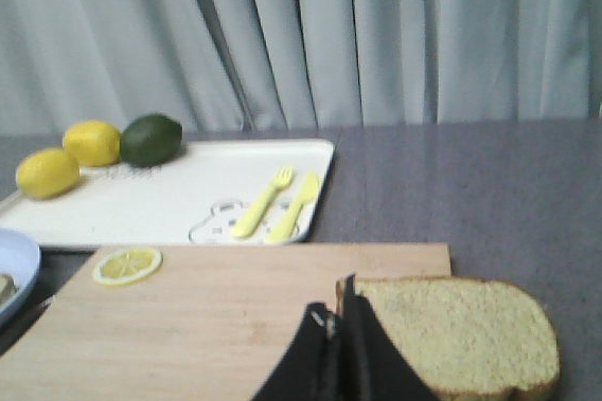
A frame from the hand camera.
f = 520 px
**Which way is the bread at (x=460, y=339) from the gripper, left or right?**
Right!

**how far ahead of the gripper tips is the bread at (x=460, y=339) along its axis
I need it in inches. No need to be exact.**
Roughly 7 inches.

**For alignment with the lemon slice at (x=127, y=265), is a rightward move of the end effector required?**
nope

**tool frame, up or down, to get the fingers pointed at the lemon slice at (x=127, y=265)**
Down.

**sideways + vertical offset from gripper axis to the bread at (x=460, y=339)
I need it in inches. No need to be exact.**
3 inches right, 5 inches down.

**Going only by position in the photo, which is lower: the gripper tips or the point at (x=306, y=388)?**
The point at (x=306, y=388).

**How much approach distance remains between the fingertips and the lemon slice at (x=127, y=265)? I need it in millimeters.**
Approximately 321 millimeters.

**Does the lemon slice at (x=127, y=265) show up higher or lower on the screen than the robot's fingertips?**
Higher.

